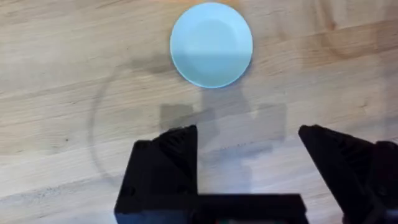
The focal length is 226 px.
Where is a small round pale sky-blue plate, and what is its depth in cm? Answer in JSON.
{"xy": [211, 45], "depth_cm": 31.7}
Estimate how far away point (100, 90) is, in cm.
32.0
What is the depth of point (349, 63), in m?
0.336
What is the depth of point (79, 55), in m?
0.312
